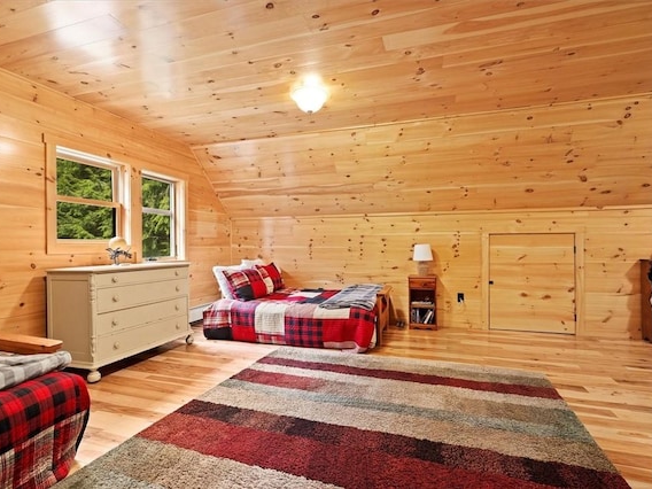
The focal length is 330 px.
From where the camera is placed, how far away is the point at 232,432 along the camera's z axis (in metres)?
1.87

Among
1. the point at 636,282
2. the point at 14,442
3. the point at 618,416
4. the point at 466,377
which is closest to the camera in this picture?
the point at 14,442

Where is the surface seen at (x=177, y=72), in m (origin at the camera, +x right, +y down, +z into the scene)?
(-1.14, -1.32, 2.52)

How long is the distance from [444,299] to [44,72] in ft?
15.0

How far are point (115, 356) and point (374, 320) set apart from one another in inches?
90.5

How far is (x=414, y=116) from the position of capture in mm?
3292

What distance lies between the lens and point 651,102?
2835mm

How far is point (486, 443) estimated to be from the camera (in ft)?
5.68

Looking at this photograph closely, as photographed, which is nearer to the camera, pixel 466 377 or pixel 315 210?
pixel 466 377

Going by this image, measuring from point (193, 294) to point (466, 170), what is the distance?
147 inches

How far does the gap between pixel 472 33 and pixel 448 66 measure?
1.16ft

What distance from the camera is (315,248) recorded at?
484 cm

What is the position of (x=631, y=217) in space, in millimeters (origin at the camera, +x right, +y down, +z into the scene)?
(3449, -303, 3598)

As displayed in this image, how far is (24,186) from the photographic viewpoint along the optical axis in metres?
2.59

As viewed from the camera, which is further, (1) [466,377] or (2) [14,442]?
(1) [466,377]

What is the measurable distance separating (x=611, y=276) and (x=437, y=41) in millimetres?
3417

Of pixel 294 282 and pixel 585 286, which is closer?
pixel 585 286

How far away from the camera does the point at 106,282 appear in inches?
103

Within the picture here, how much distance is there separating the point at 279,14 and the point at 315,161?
2175mm

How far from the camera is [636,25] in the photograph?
2.00 m

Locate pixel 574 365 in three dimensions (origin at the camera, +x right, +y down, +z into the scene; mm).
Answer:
(2194, 1068, 2827)

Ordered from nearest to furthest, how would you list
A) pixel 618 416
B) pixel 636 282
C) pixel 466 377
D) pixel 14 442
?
pixel 14 442 < pixel 618 416 < pixel 466 377 < pixel 636 282

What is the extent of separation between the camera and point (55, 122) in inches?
110
